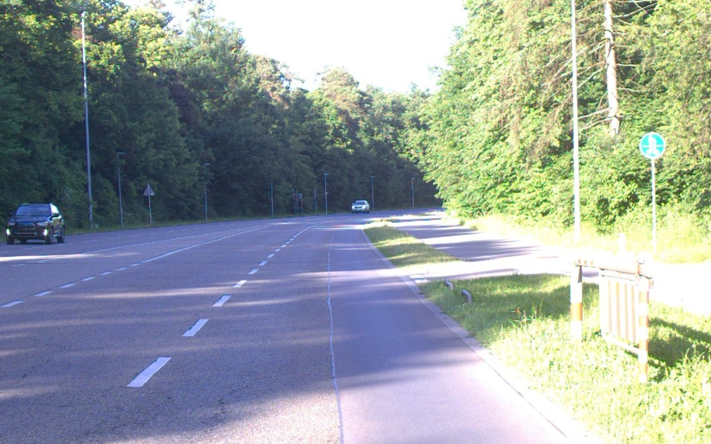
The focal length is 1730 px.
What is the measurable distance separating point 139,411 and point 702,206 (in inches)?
1392

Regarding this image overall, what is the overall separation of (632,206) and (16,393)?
127ft

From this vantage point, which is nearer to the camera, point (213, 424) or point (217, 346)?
point (213, 424)

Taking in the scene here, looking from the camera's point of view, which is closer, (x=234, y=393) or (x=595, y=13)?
(x=234, y=393)

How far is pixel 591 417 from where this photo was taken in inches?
496

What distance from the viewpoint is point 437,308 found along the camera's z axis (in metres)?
26.7

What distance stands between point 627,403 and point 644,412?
383 mm

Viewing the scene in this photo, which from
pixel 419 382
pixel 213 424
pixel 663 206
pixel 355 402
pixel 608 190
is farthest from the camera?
pixel 608 190

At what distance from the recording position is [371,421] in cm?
1261

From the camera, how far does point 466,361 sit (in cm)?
1768

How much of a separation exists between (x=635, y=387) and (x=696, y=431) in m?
2.51

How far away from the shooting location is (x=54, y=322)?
22.8 meters

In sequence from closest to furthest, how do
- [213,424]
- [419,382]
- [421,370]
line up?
[213,424] < [419,382] < [421,370]

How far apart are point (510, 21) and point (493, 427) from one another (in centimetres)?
6605

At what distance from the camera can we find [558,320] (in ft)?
71.1

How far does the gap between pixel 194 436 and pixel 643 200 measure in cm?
4043

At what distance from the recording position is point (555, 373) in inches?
610

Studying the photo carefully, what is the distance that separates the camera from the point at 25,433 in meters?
11.8

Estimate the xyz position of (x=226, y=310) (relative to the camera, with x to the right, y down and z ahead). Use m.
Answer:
(-1.91, 1.30, 25.59)

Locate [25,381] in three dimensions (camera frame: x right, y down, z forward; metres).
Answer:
(-2.94, 1.41, 15.35)

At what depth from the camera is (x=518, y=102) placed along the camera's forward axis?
210ft

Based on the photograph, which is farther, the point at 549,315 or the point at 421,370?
the point at 549,315

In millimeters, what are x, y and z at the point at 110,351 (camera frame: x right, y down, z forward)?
(-2645, 1389, 18579)
